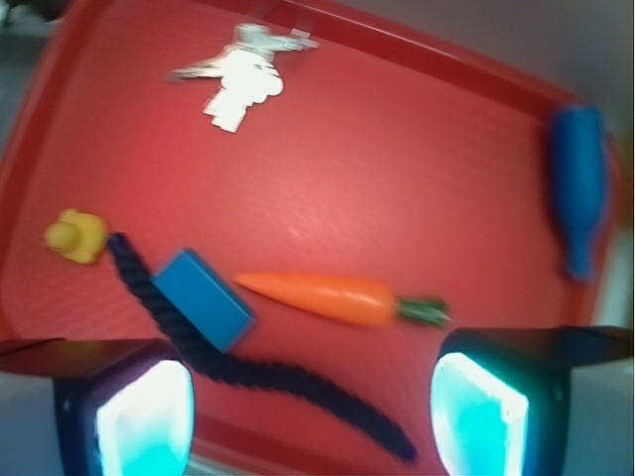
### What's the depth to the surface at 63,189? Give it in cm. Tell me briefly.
From where the picture was taken, the surface at 63,189 is about 21.9 centimetres away.

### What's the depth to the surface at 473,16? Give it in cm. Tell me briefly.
The range from the camera to the surface at 473,16 is 22.3 centimetres.

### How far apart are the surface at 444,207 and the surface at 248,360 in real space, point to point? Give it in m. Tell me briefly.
From the surface at 444,207 to the surface at 248,360 it is 0.165 metres.

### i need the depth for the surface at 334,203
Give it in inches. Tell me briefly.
The camera is separated from the surface at 334,203 by 8.7 inches.

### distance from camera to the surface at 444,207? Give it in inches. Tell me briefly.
The distance from the camera to the surface at 444,207 is 8.7 inches.

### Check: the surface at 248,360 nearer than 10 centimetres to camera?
No

